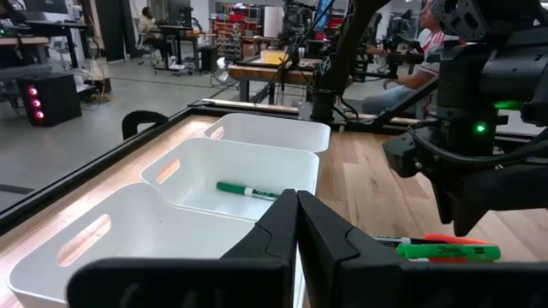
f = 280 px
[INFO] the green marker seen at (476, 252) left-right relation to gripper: Right
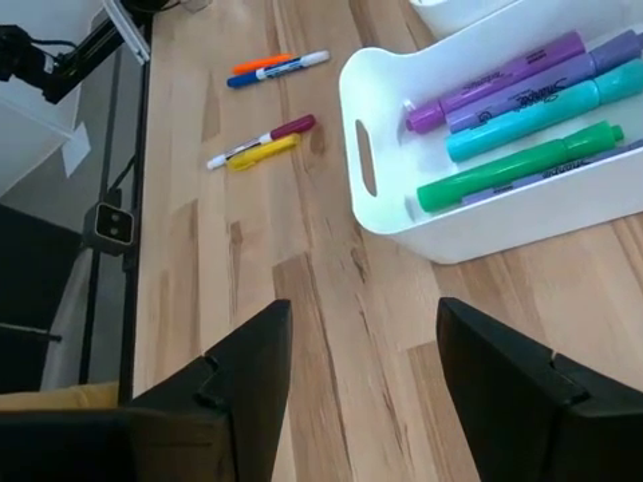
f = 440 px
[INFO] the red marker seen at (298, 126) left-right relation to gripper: Left
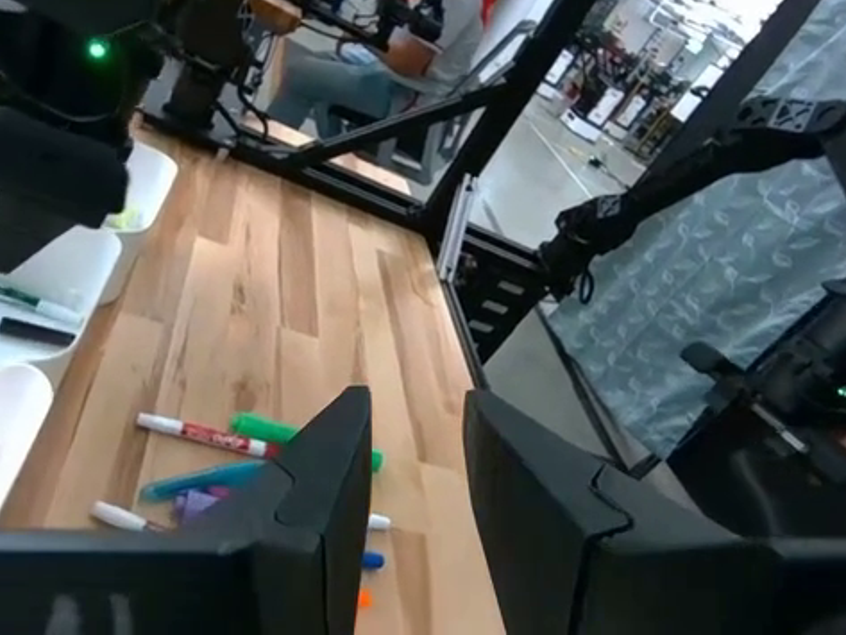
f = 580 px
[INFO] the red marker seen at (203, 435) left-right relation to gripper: Left
